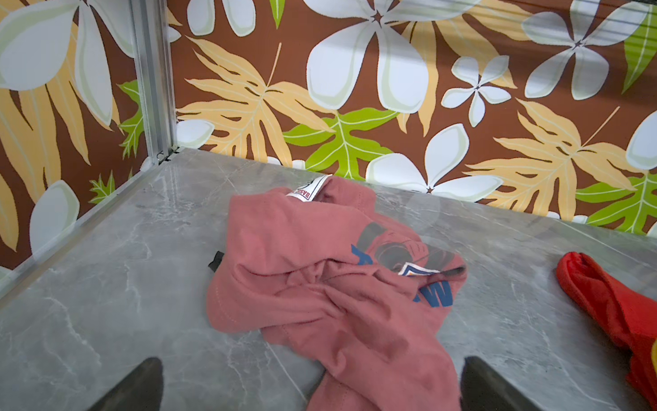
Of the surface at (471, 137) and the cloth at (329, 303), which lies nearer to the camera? The cloth at (329, 303)
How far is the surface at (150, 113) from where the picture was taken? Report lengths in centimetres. 47.1 centimetres
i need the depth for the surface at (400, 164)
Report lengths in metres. 0.527 metres
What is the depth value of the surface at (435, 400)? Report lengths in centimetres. 19.7 centimetres
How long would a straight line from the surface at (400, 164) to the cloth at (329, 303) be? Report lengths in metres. 0.347 metres
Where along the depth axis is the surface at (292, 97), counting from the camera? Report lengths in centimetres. 48.3 centimetres
